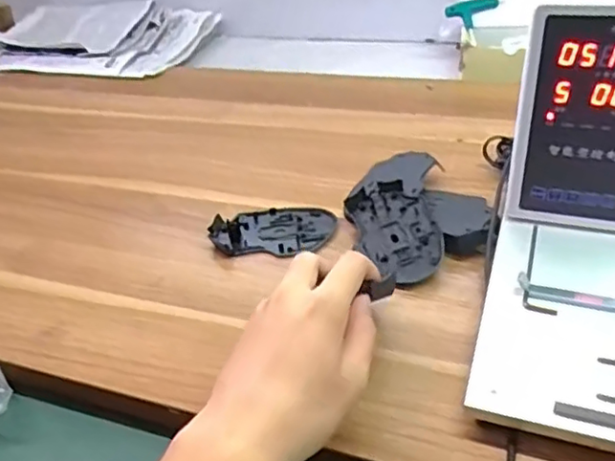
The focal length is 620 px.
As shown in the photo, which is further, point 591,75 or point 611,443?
point 591,75

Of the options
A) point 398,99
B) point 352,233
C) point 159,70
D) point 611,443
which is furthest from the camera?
point 159,70

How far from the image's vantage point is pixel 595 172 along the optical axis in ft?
1.61

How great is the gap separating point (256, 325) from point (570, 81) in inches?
11.50

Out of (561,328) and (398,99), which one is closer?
(561,328)

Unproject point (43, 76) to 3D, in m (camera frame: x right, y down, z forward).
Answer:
(-0.433, -0.253, 0.995)

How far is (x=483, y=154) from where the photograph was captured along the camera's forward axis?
0.65 metres

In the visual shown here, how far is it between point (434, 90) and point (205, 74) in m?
0.35

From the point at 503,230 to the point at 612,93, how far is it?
0.13 m

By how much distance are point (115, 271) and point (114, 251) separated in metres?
0.03

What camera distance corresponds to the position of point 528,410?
1.248ft

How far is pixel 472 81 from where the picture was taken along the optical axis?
87.4 centimetres

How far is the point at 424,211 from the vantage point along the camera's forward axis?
55.9cm

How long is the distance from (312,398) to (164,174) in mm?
415

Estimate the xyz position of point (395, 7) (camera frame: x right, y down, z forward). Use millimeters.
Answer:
(280, -713, 2005)

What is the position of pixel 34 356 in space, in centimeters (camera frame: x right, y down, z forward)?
(-21.4, 9.9, 47.7)

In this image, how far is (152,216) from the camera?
1.972 feet

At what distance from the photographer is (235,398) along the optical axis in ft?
1.08

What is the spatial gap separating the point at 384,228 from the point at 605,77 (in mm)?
207

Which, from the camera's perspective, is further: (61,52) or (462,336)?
(61,52)

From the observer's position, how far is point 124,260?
1.871 ft

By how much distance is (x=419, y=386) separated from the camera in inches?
16.82

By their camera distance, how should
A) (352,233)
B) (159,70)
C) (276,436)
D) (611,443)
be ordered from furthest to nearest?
(159,70) → (352,233) → (611,443) → (276,436)
